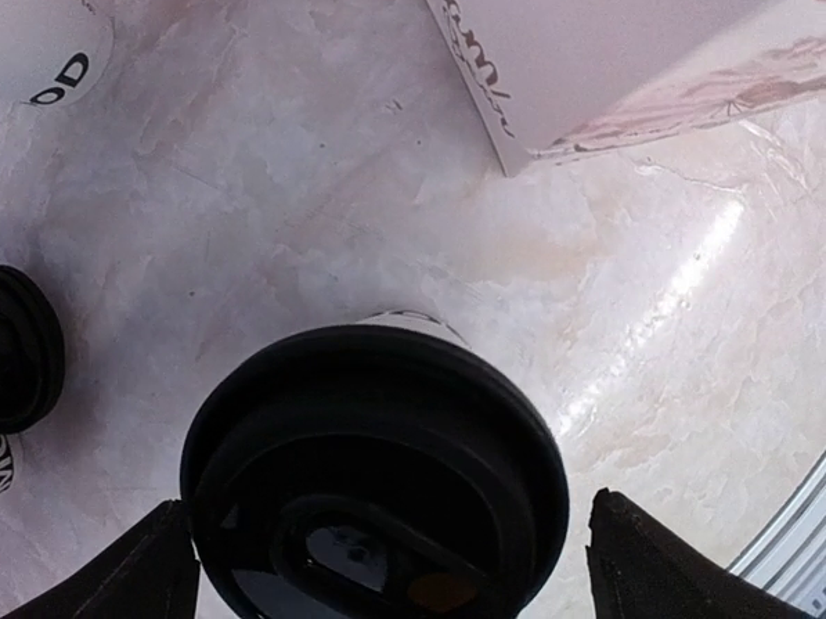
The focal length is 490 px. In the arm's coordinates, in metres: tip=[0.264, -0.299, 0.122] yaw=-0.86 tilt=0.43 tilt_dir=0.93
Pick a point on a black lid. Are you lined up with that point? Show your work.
Black lid: pixel (371, 481)
Spot straight below the gripper: (390, 529)
Offset right in the picture ~ -0.003 m
Offset up in the picture ~ 0.015 m
Picture right, in the arm's axes = (cos(yaw), sin(yaw)) = (cos(-0.86), sin(-0.86)) = (0.652, -0.758)
Picture up, in the arm's axes = (-sin(yaw), cos(yaw)) = (0.758, 0.652)
Move = offset right * picture right + offset up * picture up = -0.003 * (0.652, -0.758) + 0.015 * (0.758, 0.652) = (0.009, 0.012) m
Target = tip + move = (0.264, -0.299) + (0.009, 0.012) = (0.273, -0.287) m
Distance to move = sqrt(0.009**2 + 0.012**2) = 0.015 m
Lined up (within 0.02 m)? 0.015 < 0.02, so yes
